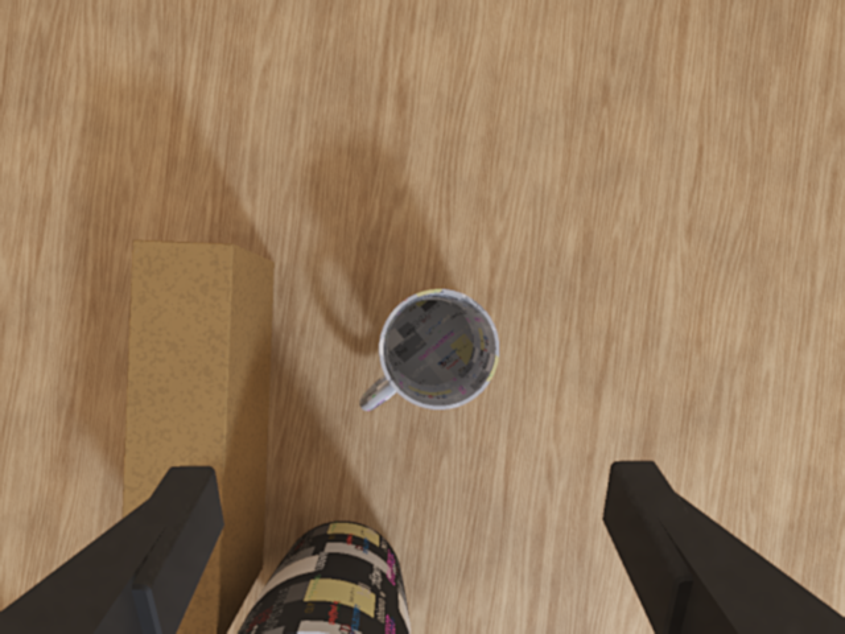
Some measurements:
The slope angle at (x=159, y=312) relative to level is 0°.
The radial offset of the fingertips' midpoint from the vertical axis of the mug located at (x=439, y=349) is 1.0in.
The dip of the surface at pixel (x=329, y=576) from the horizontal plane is 88°.
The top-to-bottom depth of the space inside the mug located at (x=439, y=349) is 3.6in.
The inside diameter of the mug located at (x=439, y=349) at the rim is 2.7in.
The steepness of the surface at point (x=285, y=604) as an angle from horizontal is 89°.
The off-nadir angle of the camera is 2°.
